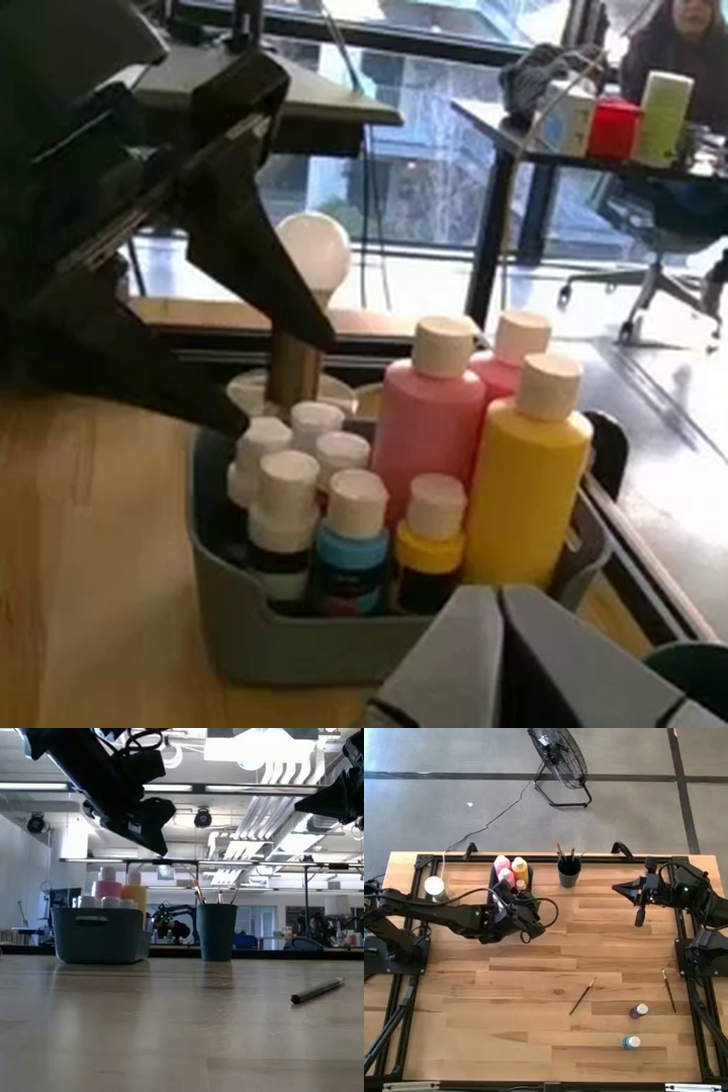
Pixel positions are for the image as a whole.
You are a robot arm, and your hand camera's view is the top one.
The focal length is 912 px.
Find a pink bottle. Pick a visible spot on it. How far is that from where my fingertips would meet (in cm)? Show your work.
Where the fingertips would meet: at (513, 616), depth ≈ 10.9 cm
Pink bottle: at (432, 446), depth ≈ 43.3 cm
Ahead = object depth - fingertip depth = 43.3 - 10.9 = 32.4 cm
Right of the fingertips ≈ -0.7 cm
Down from the fingertips ≈ -2.6 cm
Distance = √(ahead² + right² + down²) = √(32.4² + (-0.7)² + (-2.6)²) = 32.5 cm
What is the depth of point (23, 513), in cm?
52.8
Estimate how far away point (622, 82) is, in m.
2.647
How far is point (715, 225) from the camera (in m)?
2.789
